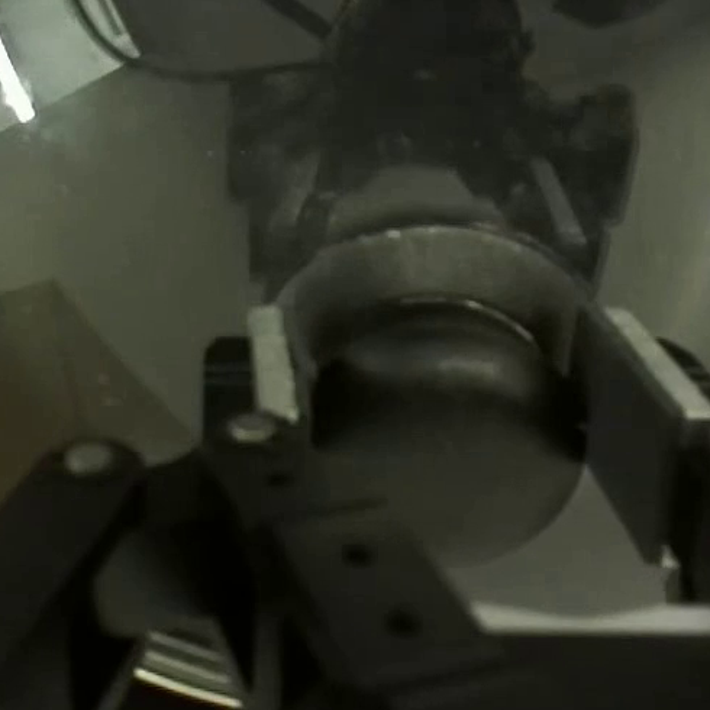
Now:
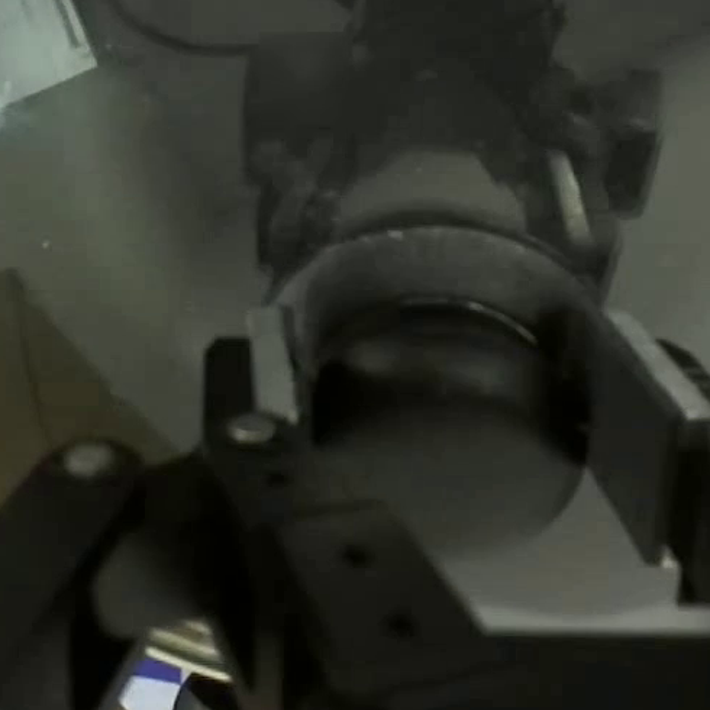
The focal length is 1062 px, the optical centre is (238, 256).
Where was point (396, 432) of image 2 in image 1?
moved
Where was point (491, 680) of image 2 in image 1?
on the gripper
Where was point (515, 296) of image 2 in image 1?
moved
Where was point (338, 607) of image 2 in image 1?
on the gripper
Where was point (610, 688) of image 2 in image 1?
on the gripper
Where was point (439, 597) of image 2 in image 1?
on the gripper
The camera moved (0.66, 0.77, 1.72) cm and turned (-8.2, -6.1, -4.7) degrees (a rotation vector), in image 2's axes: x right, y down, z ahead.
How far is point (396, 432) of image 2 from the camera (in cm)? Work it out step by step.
In image 1: it moved, so can't triangulate
Estimated depth ≈ 15.6 cm
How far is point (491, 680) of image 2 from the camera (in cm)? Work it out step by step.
In image 1: it moves with the camera, so can't triangulate
Estimated depth ≈ 8.1 cm
